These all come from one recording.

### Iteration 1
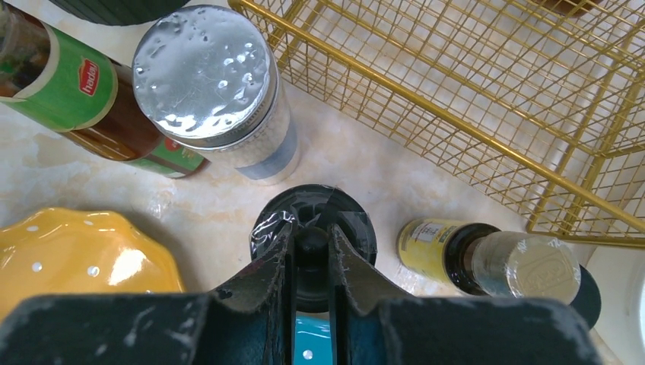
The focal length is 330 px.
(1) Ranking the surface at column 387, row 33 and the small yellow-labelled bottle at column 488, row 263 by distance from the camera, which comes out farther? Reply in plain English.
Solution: Of the pair the surface at column 387, row 33 and the small yellow-labelled bottle at column 488, row 263, the one farther out is the surface at column 387, row 33.

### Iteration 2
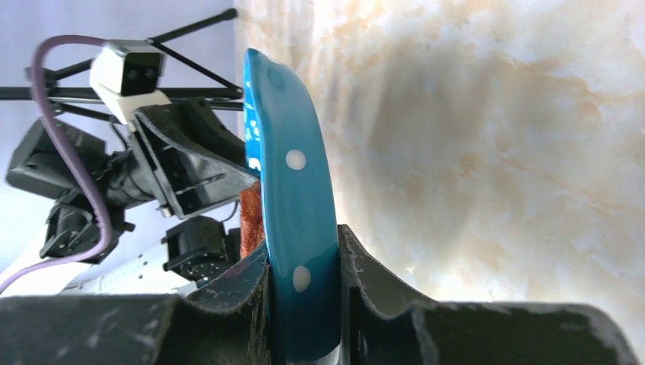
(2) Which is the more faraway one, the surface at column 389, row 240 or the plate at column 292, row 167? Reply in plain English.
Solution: In terms of distance to the camera, between the surface at column 389, row 240 and the plate at column 292, row 167 the larger belongs to the surface at column 389, row 240.
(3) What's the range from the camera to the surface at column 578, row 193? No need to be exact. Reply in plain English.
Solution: Measured from the camera, the surface at column 578, row 193 is 128 millimetres away.
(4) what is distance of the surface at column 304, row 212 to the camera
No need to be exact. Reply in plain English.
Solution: From the lens, the surface at column 304, row 212 is about 108 millimetres away.
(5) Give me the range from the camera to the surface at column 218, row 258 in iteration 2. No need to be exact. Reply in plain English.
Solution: The distance from the camera to the surface at column 218, row 258 in iteration 2 is 463 millimetres.
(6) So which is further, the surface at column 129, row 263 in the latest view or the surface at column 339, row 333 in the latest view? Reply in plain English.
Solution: Of the two, the surface at column 129, row 263 in the latest view and the surface at column 339, row 333 in the latest view, the farther is the surface at column 129, row 263 in the latest view.

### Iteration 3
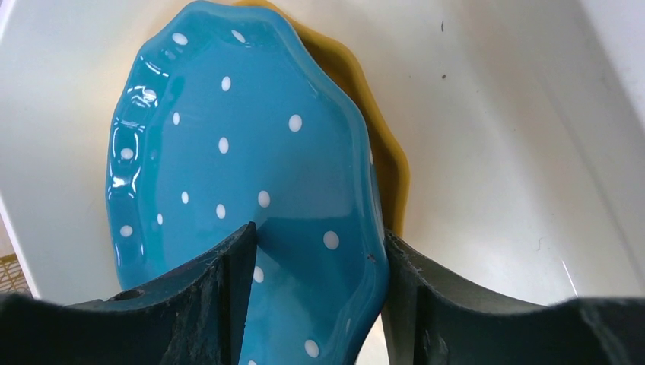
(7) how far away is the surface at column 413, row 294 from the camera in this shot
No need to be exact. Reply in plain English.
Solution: Relative to the camera, the surface at column 413, row 294 sits at a depth of 84 millimetres.
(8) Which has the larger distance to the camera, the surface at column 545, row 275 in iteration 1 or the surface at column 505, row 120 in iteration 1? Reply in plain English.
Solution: Comparing how far the surface at column 545, row 275 in iteration 1 and the surface at column 505, row 120 in iteration 1 are from the camera, the farther is the surface at column 505, row 120 in iteration 1.
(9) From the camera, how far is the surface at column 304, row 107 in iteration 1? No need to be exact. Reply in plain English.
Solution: The camera sees the surface at column 304, row 107 in iteration 1 at a depth of 283 millimetres.
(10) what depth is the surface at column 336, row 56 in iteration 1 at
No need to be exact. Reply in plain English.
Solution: The range from the camera to the surface at column 336, row 56 in iteration 1 is 165 millimetres.
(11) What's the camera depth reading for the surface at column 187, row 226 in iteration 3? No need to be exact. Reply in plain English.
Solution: The distance from the camera to the surface at column 187, row 226 in iteration 3 is 177 millimetres.
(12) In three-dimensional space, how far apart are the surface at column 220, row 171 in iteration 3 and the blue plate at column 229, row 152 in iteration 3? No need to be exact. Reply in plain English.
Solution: In the real scene, the surface at column 220, row 171 in iteration 3 and the blue plate at column 229, row 152 in iteration 3 are separated by 11 millimetres, point to point.
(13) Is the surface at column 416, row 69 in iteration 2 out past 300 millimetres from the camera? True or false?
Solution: false
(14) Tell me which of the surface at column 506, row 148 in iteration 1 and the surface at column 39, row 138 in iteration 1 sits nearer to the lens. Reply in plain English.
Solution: When the surface at column 506, row 148 in iteration 1 and the surface at column 39, row 138 in iteration 1 are compared by distance to the camera, the closer is the surface at column 506, row 148 in iteration 1.
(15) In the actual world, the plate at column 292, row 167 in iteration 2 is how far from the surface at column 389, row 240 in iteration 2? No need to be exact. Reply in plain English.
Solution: The actual distance between the plate at column 292, row 167 in iteration 2 and the surface at column 389, row 240 in iteration 2 is close to 157 millimetres.
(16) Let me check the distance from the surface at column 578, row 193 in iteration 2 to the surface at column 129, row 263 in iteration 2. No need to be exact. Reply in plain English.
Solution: The actual distance between the surface at column 578, row 193 in iteration 2 and the surface at column 129, row 263 in iteration 2 is close to 536 millimetres.
